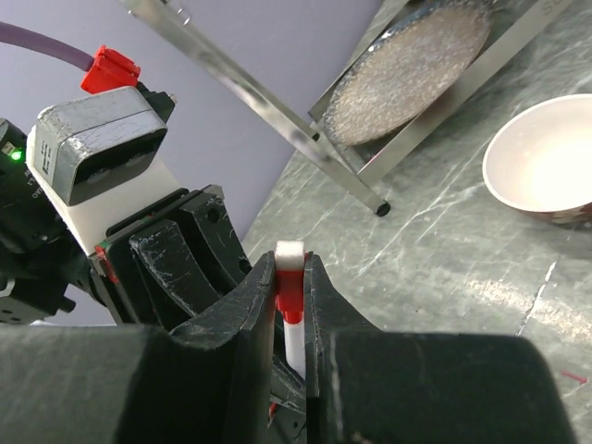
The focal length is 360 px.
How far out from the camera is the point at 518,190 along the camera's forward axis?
0.342 meters

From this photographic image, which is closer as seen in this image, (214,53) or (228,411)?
(228,411)

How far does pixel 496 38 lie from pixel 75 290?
0.736 m

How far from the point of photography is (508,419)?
0.029 meters

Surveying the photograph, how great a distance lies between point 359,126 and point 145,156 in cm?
41.8

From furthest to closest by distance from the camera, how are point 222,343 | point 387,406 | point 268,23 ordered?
point 268,23 > point 222,343 > point 387,406

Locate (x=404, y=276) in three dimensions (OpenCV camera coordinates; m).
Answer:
(0.119, 0.066, 0.425)

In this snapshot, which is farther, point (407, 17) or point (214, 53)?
point (407, 17)

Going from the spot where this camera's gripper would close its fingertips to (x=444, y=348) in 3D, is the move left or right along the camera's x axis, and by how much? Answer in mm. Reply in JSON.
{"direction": "right", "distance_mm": 18}

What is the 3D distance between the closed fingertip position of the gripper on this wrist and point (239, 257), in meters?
0.054

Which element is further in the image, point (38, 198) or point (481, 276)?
point (481, 276)

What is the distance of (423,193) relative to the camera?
460 millimetres

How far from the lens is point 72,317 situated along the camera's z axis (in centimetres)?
63.6

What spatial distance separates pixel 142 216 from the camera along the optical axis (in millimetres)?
180

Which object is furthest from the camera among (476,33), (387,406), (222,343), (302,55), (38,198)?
(302,55)

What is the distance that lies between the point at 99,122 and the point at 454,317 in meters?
0.349

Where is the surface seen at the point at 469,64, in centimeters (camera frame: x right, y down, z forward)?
(18.9, -17.7, 40.9)

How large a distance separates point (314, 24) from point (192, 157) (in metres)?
0.358

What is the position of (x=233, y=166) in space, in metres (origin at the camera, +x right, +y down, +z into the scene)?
(-0.135, -0.104, 0.705)

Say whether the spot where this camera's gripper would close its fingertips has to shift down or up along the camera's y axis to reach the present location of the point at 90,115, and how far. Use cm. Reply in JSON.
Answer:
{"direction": "up", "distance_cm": 5.8}

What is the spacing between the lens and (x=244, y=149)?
0.708 meters

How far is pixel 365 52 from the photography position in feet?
2.072

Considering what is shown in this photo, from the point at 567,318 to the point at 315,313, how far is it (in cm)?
30.7

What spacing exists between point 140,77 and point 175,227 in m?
0.524

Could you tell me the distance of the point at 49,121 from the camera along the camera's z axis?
0.418 feet

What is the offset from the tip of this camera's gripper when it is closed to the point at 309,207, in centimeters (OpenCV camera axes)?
(1.6, -3.9, 46.5)

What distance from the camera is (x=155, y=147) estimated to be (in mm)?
163
